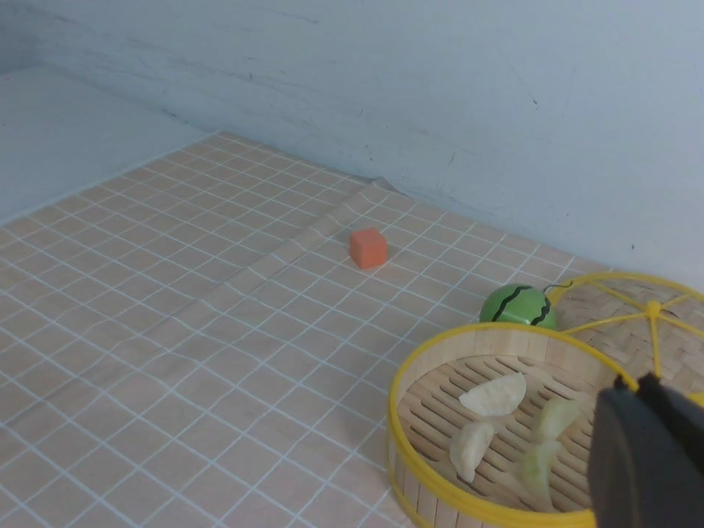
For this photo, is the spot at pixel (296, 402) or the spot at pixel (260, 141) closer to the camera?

the spot at pixel (296, 402)

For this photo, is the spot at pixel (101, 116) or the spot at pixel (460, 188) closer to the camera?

the spot at pixel (460, 188)

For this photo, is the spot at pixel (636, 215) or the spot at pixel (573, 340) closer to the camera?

the spot at pixel (573, 340)

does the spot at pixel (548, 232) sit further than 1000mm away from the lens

nope

